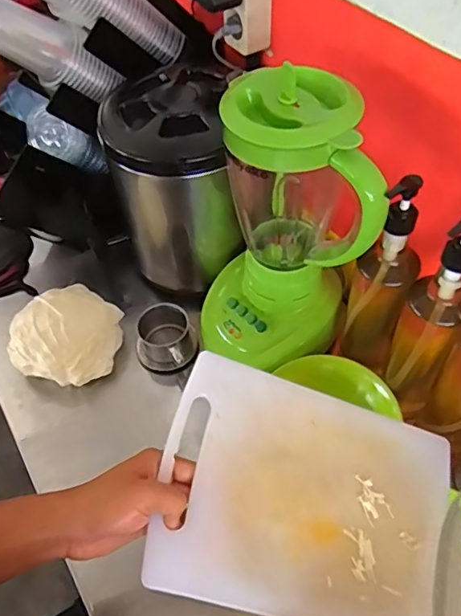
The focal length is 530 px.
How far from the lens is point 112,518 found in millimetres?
426

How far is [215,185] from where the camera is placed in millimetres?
751

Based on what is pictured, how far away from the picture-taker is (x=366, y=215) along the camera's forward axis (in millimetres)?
513

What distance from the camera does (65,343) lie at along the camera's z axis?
710 millimetres

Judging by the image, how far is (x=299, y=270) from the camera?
2.113 ft

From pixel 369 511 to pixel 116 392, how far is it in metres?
0.398

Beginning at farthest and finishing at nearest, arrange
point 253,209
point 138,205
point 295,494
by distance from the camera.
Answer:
point 138,205, point 253,209, point 295,494

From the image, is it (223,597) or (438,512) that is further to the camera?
(438,512)

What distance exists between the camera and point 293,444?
1.663 feet

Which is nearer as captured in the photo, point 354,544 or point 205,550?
point 205,550

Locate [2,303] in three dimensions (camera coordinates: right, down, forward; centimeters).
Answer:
(-36.9, -0.8, 84.0)

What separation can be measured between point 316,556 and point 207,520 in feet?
0.346

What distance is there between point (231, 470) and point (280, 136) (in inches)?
12.11

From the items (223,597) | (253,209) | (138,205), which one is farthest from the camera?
(138,205)

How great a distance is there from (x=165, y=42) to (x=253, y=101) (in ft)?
1.040

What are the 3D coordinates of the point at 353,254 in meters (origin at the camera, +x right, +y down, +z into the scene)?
(0.129, -0.056, 0.557)

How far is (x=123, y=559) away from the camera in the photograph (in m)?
0.782

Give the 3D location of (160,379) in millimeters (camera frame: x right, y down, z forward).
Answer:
(-102, 104, 765)

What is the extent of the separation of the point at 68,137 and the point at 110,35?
0.502 feet

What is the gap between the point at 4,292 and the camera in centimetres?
84.5

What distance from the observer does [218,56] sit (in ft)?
2.370

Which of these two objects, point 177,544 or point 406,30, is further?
point 406,30

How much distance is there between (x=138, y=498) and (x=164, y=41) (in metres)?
0.638
